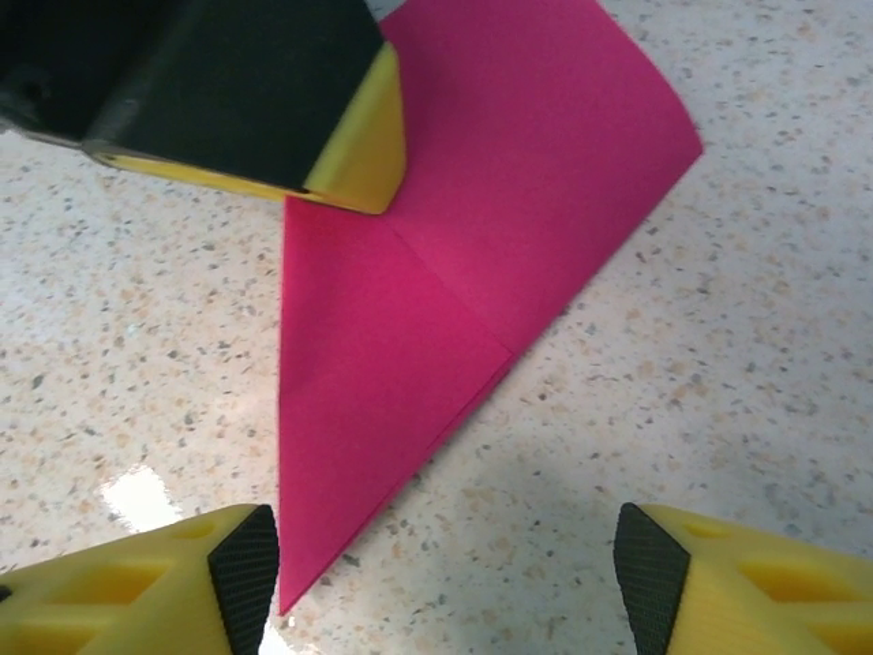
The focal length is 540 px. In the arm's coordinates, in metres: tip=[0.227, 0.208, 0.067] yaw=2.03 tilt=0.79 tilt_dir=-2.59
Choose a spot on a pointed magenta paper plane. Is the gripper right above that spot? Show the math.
Pointed magenta paper plane: pixel (450, 272)
Going straight down, the gripper lands at: (467, 525)
Error right in the image ≈ -0.003 m
Error up in the image ≈ 0.075 m
Image right, in the arm's axes = (cos(yaw), sin(yaw)) = (cos(2.03), sin(2.03)) = (-0.443, 0.896)
Image up, in the arm's axes = (-sin(yaw), cos(yaw)) = (-0.896, -0.443)
Move = error right × image right + error up × image up = -0.003 × (-0.443, 0.896) + 0.075 × (-0.896, -0.443) = (-0.066, -0.036) m
Target = tip + move = (0.227, 0.208) + (-0.066, -0.036) = (0.161, 0.172) m
Length of the move = √((-0.066)² + (-0.036)²) = 0.075 m
Lined up (within 0.02 m)? 0.075 ≥ 0.02, so no
